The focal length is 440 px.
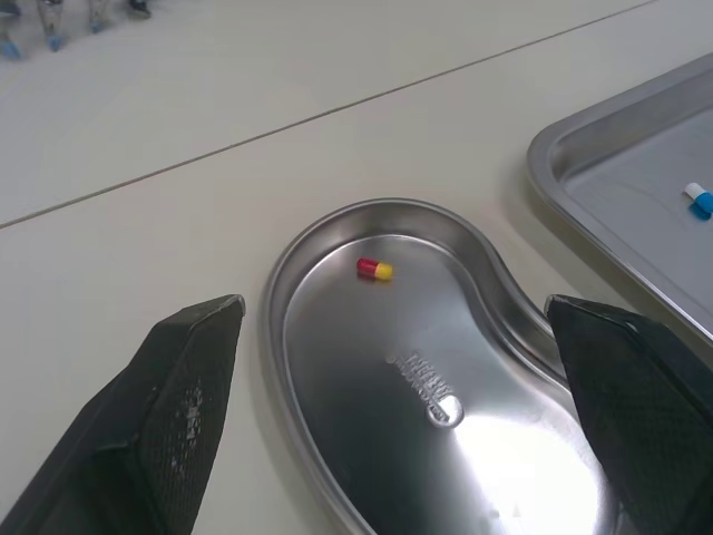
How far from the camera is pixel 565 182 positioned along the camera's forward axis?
0.829 feet

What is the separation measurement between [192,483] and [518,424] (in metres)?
0.143

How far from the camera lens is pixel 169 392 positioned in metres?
0.063

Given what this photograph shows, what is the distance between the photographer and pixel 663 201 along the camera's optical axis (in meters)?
0.245

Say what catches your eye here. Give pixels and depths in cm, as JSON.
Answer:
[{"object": "red-yellow capsule", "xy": [374, 270], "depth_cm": 21.7}]

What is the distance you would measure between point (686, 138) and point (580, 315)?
26.6cm

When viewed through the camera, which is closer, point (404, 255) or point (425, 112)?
point (404, 255)

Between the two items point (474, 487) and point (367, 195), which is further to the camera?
point (367, 195)

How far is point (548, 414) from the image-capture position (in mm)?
178

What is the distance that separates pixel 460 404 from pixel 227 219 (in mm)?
158

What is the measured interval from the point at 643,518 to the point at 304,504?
11.8 cm

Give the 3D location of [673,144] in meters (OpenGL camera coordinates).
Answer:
(0.198, 0.078, -0.273)

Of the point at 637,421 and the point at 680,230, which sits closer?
the point at 637,421

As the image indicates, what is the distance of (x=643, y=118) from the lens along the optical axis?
10.55 inches

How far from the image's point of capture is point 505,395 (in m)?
0.184

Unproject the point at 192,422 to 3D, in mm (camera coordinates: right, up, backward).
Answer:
(-27, -25, -70)

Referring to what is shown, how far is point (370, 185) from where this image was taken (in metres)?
0.260

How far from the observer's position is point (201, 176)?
271 mm
